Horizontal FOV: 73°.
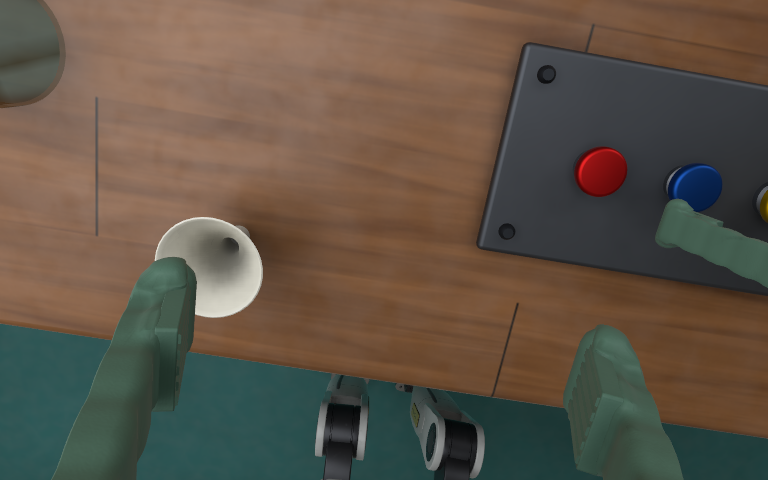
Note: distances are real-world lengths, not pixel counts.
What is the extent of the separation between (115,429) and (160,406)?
0.042 m

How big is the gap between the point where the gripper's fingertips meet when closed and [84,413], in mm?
95

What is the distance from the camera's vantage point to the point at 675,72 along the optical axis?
1.533 feet

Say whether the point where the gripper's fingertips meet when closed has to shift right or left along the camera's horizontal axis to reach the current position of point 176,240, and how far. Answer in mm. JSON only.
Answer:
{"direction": "left", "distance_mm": 180}

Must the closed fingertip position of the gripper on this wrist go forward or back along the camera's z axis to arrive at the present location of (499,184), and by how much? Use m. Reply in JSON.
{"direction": "forward", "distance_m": 0.325}

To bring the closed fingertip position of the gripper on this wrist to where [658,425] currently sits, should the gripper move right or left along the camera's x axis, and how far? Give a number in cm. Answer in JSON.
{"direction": "right", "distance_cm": 6.8}

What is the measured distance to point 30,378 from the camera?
58.51 inches

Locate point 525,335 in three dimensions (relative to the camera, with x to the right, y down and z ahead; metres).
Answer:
(0.155, 0.104, 0.565)

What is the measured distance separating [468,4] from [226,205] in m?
0.299

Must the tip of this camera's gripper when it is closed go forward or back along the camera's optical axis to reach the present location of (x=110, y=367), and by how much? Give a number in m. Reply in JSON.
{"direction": "back", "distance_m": 0.060}

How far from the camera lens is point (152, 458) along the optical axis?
1570 mm

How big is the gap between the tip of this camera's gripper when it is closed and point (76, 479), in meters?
0.103

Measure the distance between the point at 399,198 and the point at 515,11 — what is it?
20.1 centimetres

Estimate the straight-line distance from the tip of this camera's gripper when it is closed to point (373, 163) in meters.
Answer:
0.351

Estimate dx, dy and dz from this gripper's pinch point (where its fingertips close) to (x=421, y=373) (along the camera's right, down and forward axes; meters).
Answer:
(0.041, 0.118, 0.407)

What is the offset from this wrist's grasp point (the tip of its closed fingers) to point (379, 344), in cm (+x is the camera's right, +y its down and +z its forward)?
(-0.6, 8.4, 39.6)

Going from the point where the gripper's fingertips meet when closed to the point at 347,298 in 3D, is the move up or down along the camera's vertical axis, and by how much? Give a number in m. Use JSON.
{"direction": "down", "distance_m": 0.031}

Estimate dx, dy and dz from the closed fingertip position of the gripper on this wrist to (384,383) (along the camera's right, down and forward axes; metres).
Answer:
(0.001, 0.380, 1.311)

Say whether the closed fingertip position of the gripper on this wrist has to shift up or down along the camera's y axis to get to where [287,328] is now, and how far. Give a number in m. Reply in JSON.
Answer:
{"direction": "down", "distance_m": 0.065}

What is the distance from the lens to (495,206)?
50.6cm
